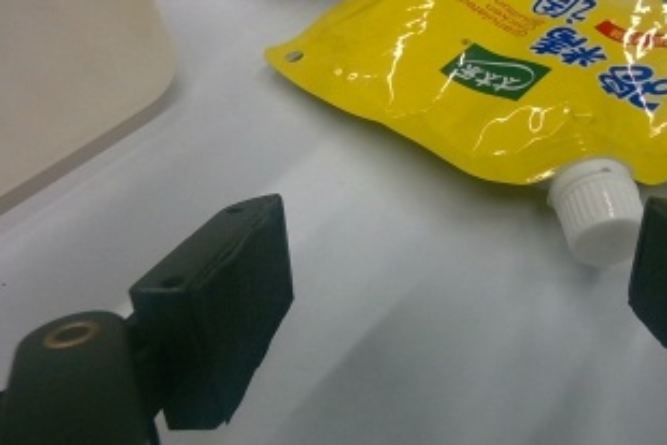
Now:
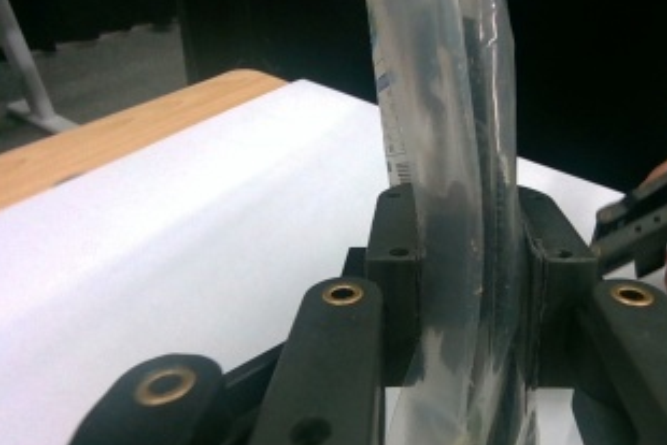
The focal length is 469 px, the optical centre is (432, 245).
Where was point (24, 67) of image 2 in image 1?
out of view
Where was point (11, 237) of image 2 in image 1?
out of view
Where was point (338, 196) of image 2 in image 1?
out of view
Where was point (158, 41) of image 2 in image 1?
out of view
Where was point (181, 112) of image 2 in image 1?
out of view
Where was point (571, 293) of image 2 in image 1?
on the gripper
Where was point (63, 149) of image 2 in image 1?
out of view
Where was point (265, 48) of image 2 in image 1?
out of view
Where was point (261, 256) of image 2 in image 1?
out of view
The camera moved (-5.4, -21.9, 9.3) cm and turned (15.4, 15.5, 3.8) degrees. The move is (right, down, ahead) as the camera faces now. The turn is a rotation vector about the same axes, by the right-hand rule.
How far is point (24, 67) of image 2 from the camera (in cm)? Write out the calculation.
In image 1: out of view, so can't triangulate
Estimated depth ~ 137.0 cm
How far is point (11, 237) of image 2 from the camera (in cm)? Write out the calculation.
In image 1: out of view, so can't triangulate
Estimated depth ~ 26.8 cm
